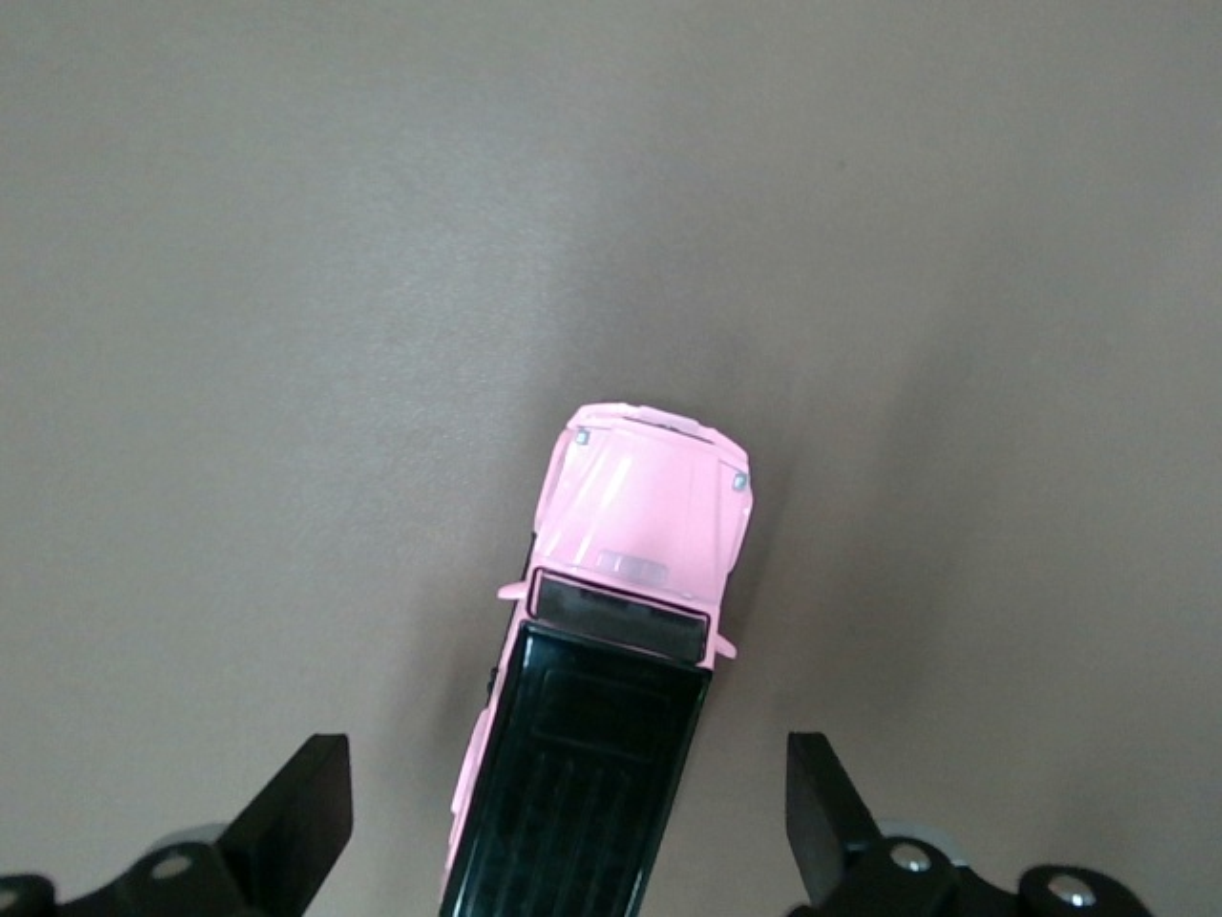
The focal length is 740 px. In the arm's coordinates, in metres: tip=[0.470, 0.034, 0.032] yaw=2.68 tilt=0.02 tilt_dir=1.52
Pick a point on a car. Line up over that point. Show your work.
Car: at (583, 730)
Where the gripper would land: (570, 746)
Gap right in the image ≈ 0.004 m
Gap up in the image ≈ 0.006 m
Image right, in the arm's axes = (cos(yaw), sin(yaw)) = (cos(2.68), sin(2.68)) = (-0.895, 0.445)
Image up, in the arm's axes = (-sin(yaw), cos(yaw)) = (-0.445, -0.895)
Move = gap right · image right + gap up · image up = 0.004 · (-0.895, 0.445) + 0.006 · (-0.445, -0.895) = (-0.006, -0.004) m
Goal = tip + move = (0.470, 0.034) + (-0.006, -0.004) = (0.464, 0.030) m
Length of the move = √((-0.006)² + (-0.004)²) = 0.007 m
Lined up before moving (within 0.02 m)? 0.007 < 0.02, so yes
